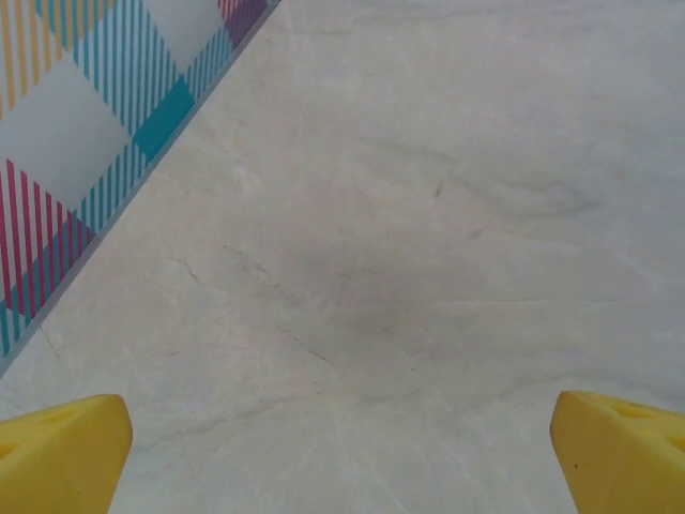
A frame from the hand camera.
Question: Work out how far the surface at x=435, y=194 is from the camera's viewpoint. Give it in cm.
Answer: 29.2 centimeters

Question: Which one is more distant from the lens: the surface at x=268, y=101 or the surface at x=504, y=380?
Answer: the surface at x=268, y=101

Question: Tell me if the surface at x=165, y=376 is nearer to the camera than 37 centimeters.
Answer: yes

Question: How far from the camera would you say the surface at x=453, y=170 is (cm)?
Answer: 30.0 centimeters

